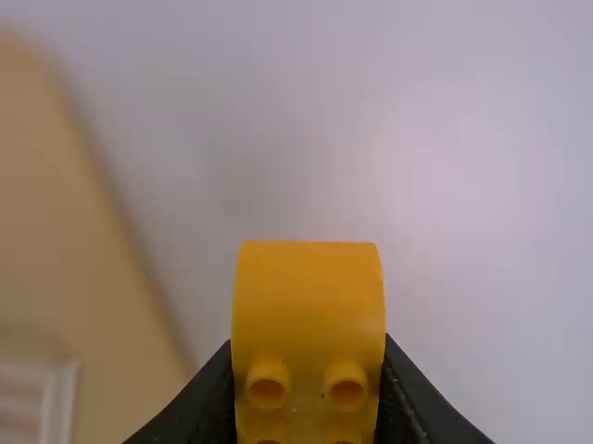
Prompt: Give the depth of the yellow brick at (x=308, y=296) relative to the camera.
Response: Approximately 7.8 cm

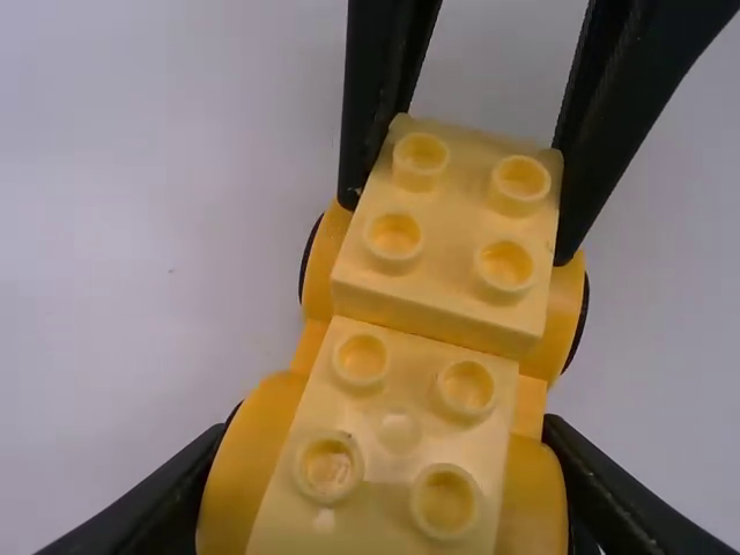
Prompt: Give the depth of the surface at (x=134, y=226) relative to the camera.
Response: Approximately 13.6 cm

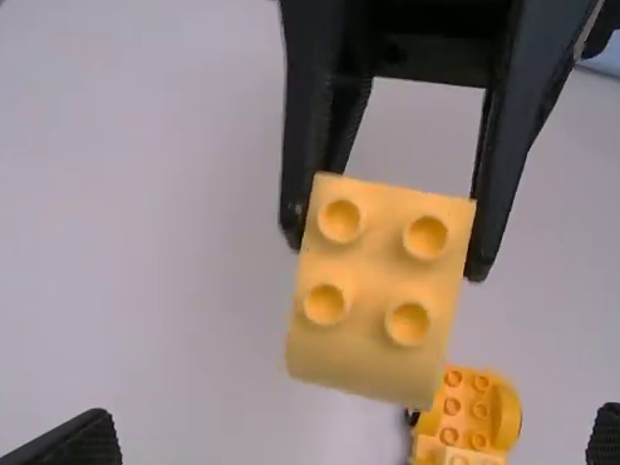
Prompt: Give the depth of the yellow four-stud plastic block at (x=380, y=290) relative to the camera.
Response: Approximately 9.3 cm

